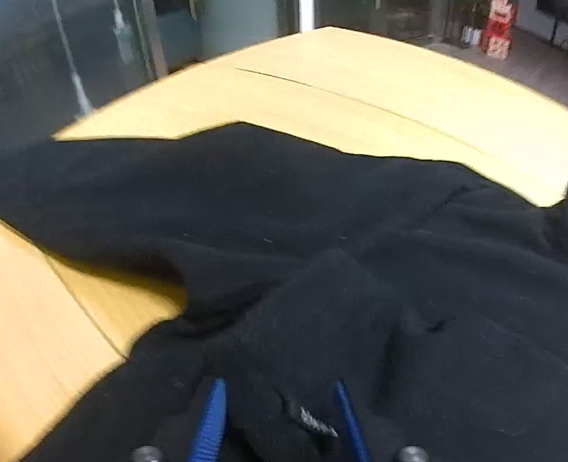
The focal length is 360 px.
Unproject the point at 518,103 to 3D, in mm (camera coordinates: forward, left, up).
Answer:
(495, -392, 234)

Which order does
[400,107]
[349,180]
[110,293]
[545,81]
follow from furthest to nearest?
[545,81], [400,107], [349,180], [110,293]

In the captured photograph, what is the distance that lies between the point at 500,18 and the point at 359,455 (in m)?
4.98

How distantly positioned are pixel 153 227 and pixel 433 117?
361 mm

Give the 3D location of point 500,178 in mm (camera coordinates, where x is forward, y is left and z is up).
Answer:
(331, -227, 64)

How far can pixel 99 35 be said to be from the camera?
121.9 cm

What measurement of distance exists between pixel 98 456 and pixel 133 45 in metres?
1.66

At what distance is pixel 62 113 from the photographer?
50.72 inches

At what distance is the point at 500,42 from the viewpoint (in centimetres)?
342.2

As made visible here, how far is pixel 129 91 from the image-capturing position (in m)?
1.48

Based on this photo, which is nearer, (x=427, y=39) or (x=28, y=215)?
(x=28, y=215)

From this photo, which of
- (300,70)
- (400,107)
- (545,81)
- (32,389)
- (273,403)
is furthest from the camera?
(545,81)

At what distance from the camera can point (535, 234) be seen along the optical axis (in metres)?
0.25

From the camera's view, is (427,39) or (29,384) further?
(427,39)

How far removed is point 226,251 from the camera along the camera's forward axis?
0.23 meters

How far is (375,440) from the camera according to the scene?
77mm

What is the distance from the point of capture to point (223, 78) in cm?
52.7

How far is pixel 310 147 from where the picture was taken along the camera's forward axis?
0.32 m

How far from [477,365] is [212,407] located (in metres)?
0.14

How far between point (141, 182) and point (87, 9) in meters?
1.38

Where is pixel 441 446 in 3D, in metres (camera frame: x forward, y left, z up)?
(0.132, -0.074, -0.095)

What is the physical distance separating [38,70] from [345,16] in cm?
208.9
